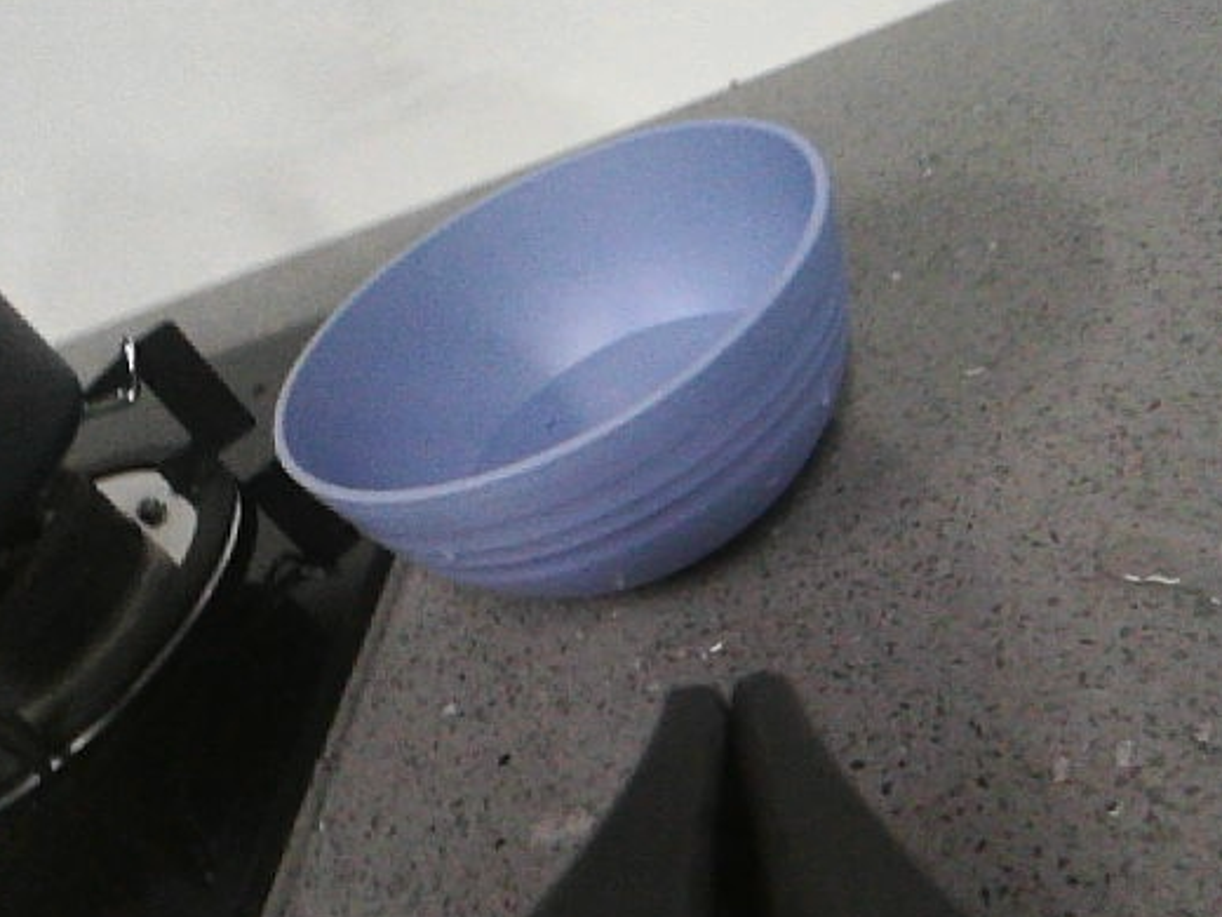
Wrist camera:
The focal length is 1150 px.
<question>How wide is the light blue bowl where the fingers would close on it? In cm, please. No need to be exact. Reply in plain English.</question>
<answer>About 12cm, judging by the image.</answer>
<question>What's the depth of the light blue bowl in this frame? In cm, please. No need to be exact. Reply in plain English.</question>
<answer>The light blue bowl sits about 35cm away.</answer>
